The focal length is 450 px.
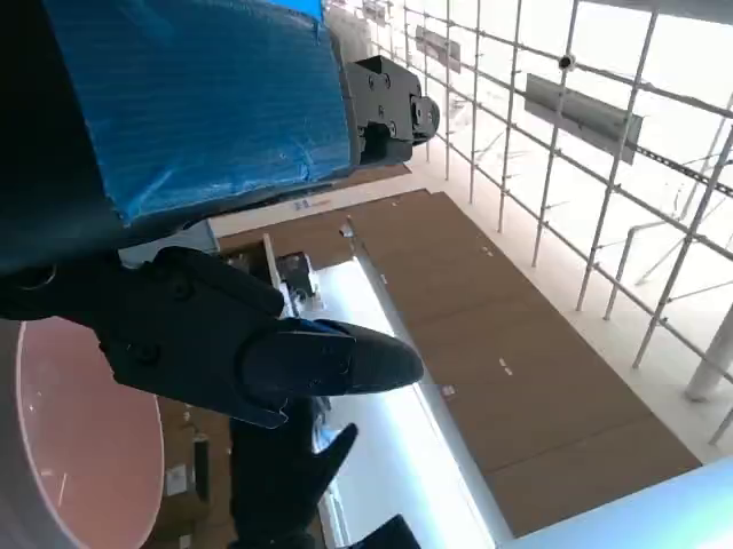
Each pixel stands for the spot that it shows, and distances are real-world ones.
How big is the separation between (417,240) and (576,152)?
142.7cm

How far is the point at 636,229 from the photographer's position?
10.088 ft

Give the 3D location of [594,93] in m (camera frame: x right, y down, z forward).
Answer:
(1.673, -1.342, 3.238)

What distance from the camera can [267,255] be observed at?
12.475 feet

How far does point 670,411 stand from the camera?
8.369 feet

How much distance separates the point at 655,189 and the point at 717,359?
1.161 m

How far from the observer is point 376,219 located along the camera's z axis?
419.5cm

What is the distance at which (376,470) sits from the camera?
2517 mm

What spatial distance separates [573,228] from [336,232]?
2.040 metres

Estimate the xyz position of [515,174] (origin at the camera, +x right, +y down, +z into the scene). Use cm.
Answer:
(140.7, -96.1, 417.5)

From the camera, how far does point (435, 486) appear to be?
2.420 meters

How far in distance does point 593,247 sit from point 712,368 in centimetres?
121.4

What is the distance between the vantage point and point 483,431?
247.6 centimetres

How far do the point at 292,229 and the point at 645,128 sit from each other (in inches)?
115.11

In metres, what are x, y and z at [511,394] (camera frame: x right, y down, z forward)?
(0.860, 0.686, 2.632)

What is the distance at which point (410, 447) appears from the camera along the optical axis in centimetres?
260.0

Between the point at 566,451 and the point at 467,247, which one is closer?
the point at 566,451

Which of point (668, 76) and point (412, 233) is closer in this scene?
point (668, 76)

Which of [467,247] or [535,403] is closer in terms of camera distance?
[535,403]

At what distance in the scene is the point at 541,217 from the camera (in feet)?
12.677

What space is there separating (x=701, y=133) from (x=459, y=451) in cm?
233.2
